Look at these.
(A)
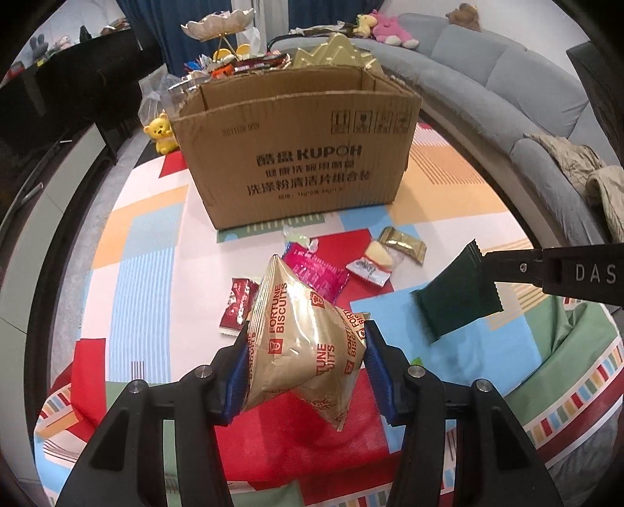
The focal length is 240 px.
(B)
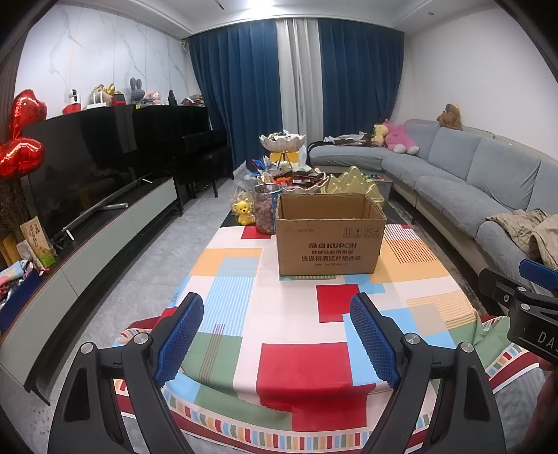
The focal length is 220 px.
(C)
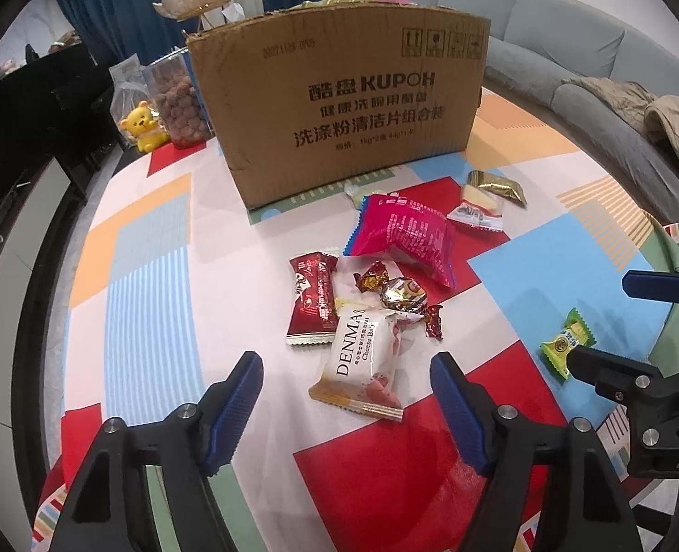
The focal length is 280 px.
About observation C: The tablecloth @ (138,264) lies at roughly 21.4 cm from the camera.
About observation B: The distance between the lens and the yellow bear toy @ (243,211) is 72.4 cm.
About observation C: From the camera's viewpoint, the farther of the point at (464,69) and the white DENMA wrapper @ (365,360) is the point at (464,69).
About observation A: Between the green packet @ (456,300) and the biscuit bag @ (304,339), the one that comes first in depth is the biscuit bag.
